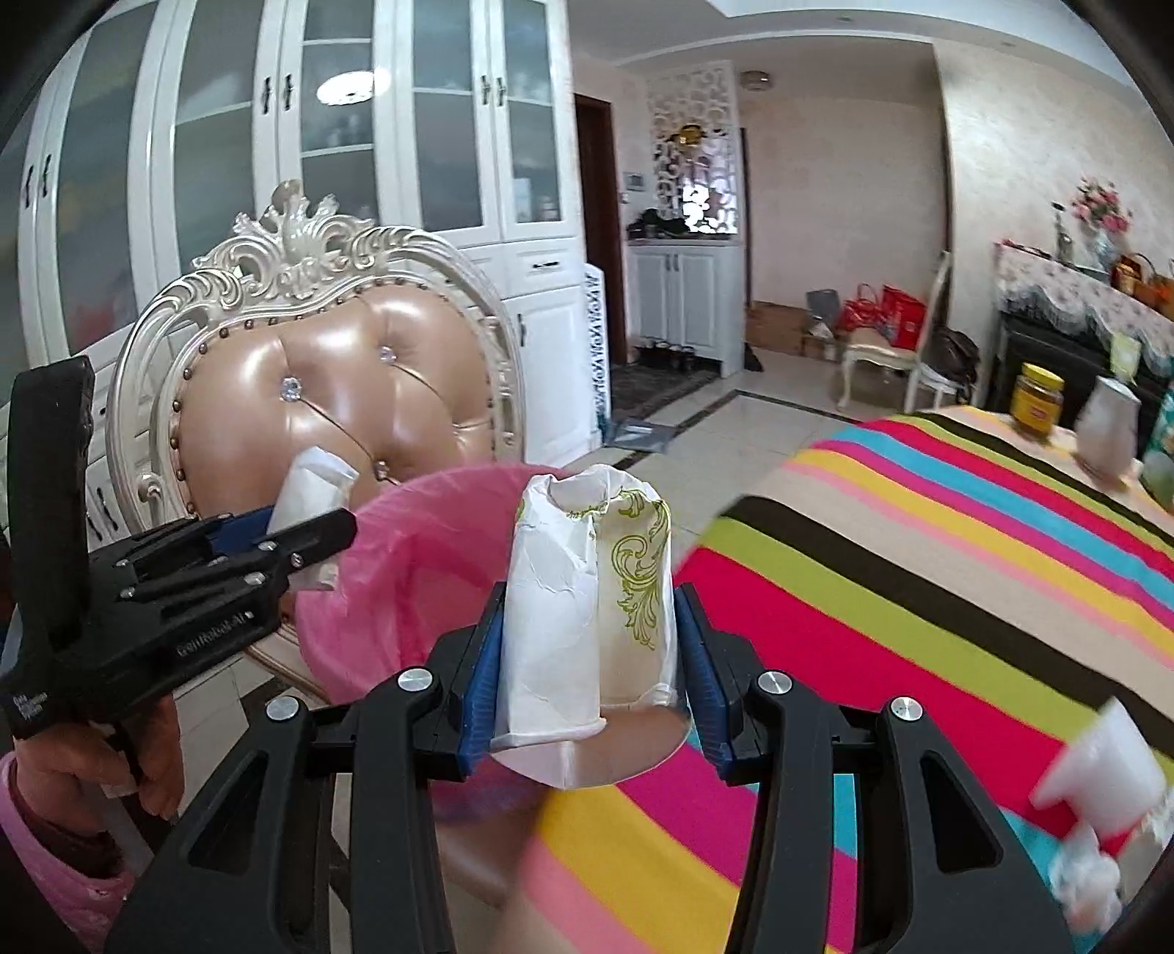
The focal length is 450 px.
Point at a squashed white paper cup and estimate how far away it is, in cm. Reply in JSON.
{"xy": [595, 610], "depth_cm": 10.5}
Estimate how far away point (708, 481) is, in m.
1.883
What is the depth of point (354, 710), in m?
0.070
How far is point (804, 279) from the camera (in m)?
3.362
